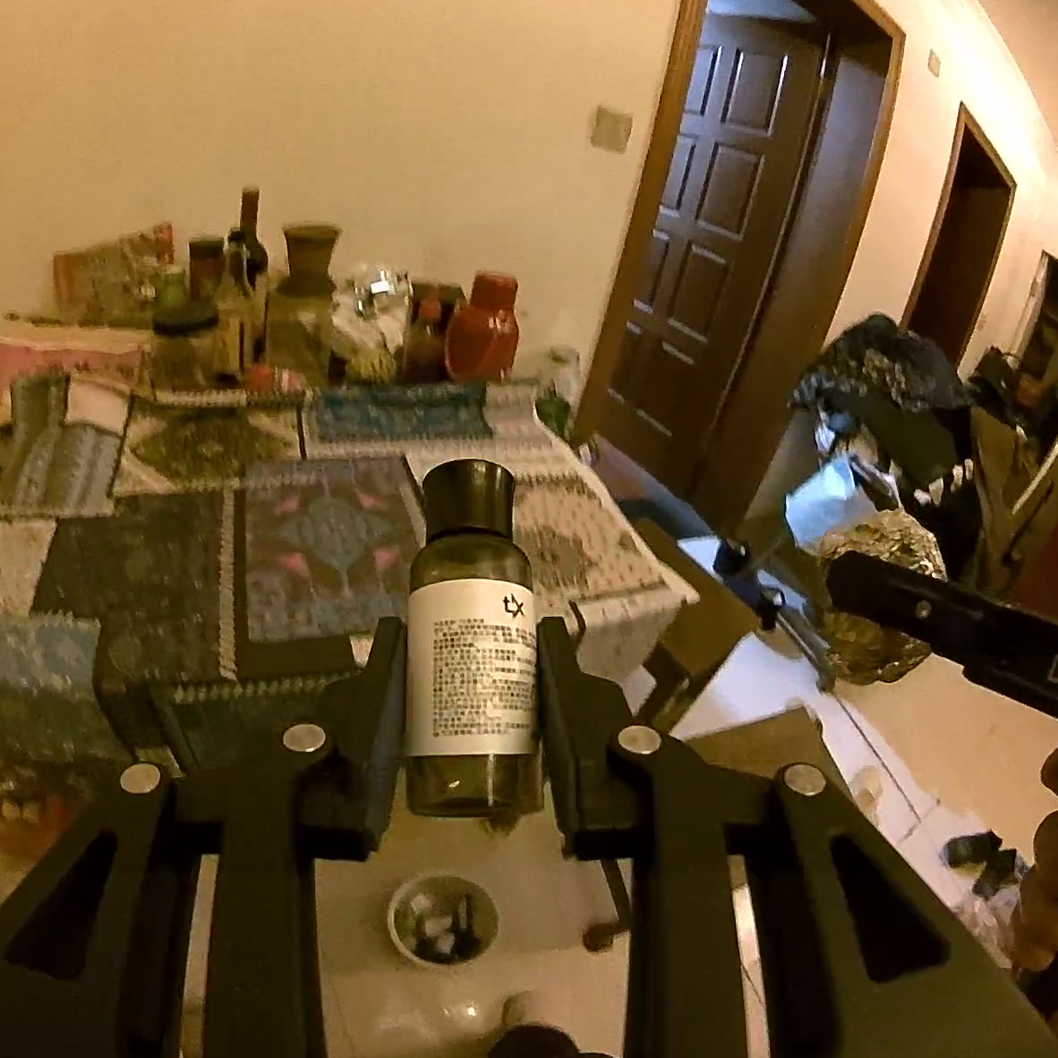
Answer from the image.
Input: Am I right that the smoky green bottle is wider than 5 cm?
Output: no
